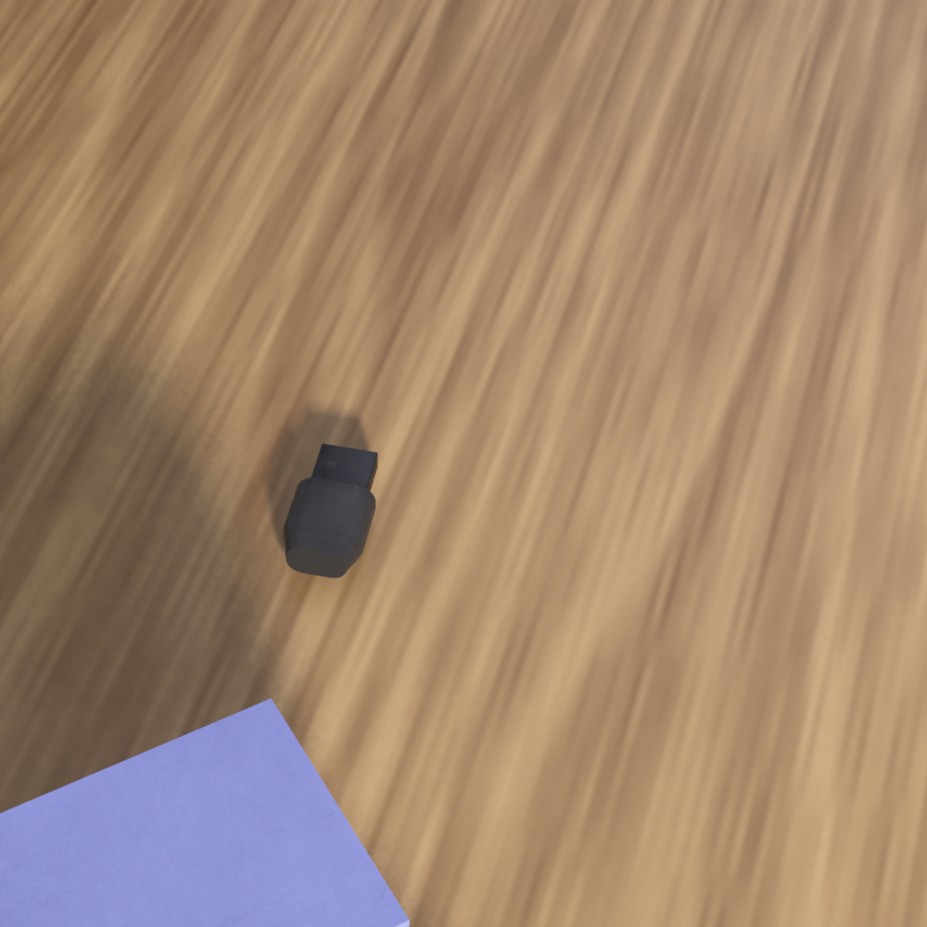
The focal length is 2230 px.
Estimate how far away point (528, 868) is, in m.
0.406
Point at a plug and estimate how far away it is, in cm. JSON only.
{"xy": [332, 513], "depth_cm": 44.9}
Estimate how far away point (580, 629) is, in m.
0.444
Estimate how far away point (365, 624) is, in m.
0.443
